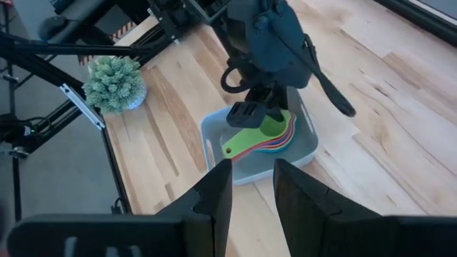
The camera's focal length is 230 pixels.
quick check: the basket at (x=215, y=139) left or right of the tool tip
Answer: left
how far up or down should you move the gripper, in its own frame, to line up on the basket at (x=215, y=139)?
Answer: down by 127 mm
